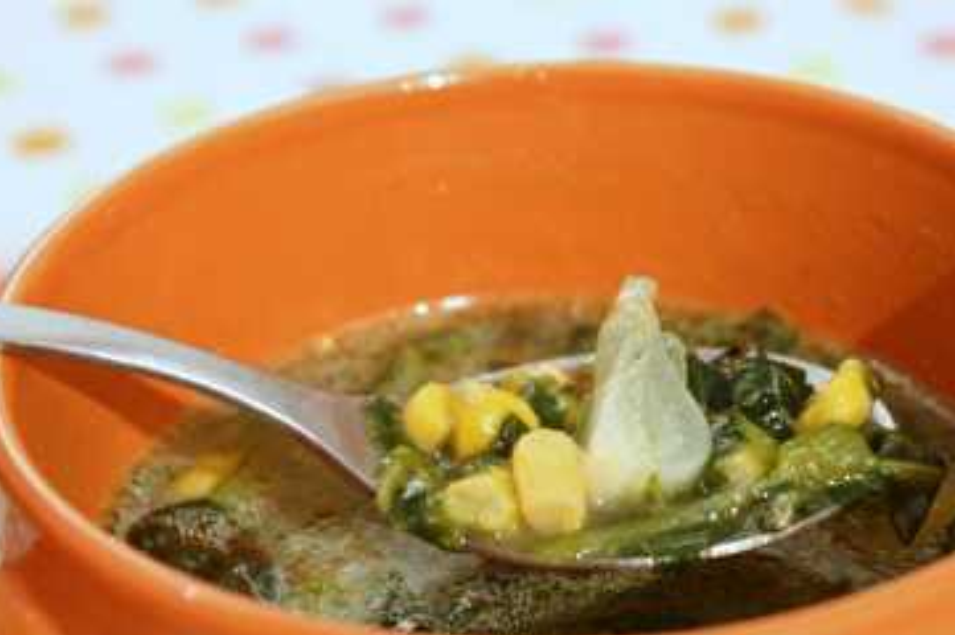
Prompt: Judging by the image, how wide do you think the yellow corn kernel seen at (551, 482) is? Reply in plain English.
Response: I'd put it at 0.007 m.

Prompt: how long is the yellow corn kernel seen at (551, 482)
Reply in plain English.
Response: About 0.011 m.

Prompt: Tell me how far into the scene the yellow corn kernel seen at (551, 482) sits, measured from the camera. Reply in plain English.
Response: 0.292 m, roughly.

